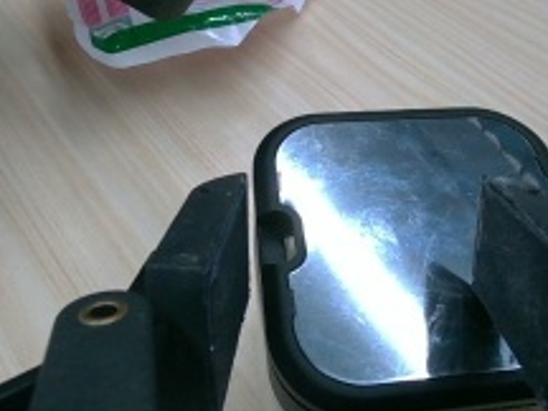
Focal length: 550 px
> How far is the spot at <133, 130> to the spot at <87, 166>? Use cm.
My estimate is 2.6 centimetres.
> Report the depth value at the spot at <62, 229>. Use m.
Maybe 0.222 metres.
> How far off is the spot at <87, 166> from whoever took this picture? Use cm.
About 24.1 centimetres.
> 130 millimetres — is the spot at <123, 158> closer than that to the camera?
no
